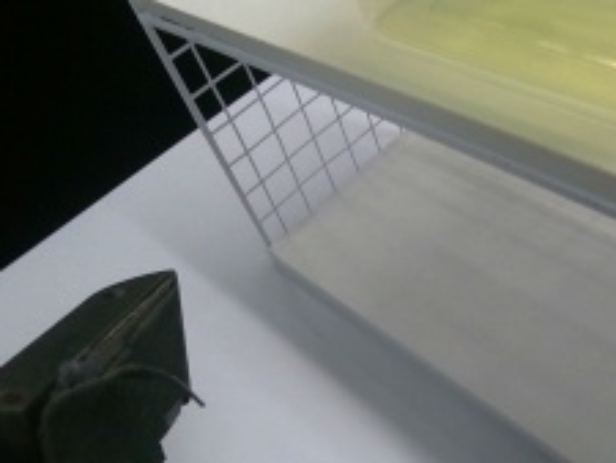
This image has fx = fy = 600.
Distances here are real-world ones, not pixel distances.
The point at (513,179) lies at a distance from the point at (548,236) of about 6 centimetres.
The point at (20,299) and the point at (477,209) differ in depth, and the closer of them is the point at (477,209).
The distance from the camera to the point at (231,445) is 35 centimetres.
